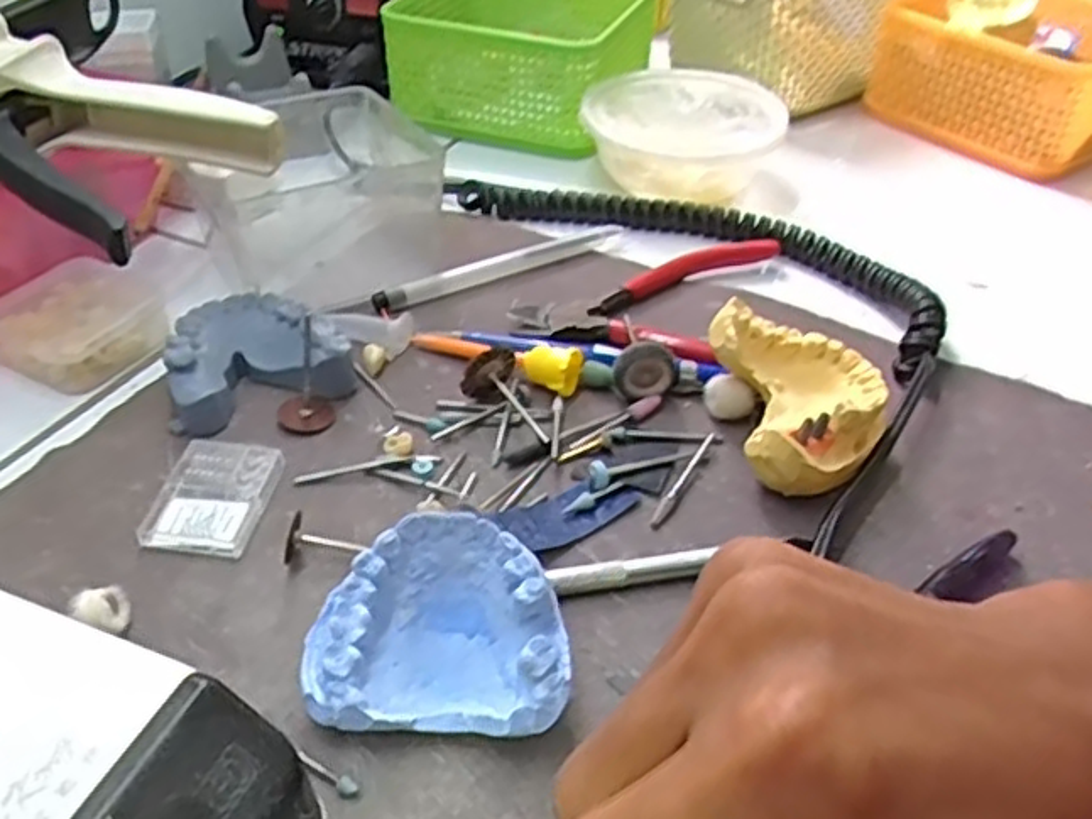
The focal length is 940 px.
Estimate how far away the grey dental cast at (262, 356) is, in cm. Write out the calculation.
Edges: (163, 362), (352, 362)
True size: about 7.3 cm
Size in the image = 352 - 163 = 189 px
Distance from the camera = focal length * true size / size in the image = 940 * 7.3 / 189 = 36.3 cm
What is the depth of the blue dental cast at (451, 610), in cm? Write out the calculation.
Edges: (302, 649), (571, 649)
True size: about 7.4 cm
Size in the image = 571 - 302 = 269 px
Distance from the camera = focal length * true size / size in the image = 940 * 7.4 / 269 = 25.9 cm
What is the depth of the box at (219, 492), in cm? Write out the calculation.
Edges: (139, 545), (281, 451)
True size: about 5.7 cm
Size in the image = sqrt((281 - 139)^2 + (545 - 451)^2) = 170 px
Distance from the camera = focal length * true size / size in the image = 940 * 5.7 / 170 = 31.5 cm
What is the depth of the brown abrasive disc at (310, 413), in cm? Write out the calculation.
Edges: (277, 415), (336, 415)
True size: about 2.2 cm
Size in the image = 336 - 277 = 59 px
Distance from the camera = focal length * true size / size in the image = 940 * 2.2 / 59 = 35.1 cm
